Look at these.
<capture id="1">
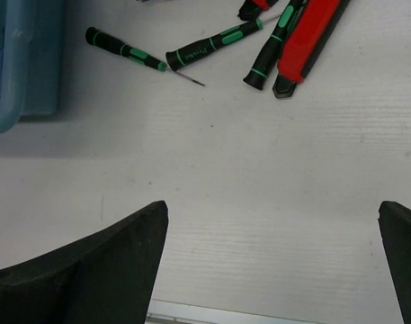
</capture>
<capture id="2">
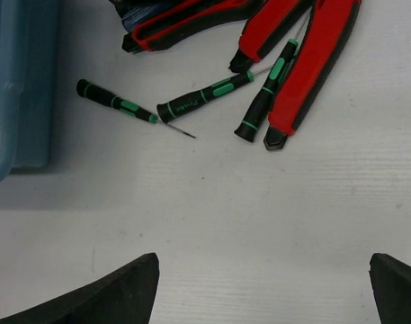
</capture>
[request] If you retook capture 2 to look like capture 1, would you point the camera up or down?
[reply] Down.
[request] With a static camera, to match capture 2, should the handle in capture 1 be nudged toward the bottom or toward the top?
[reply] Toward the bottom.
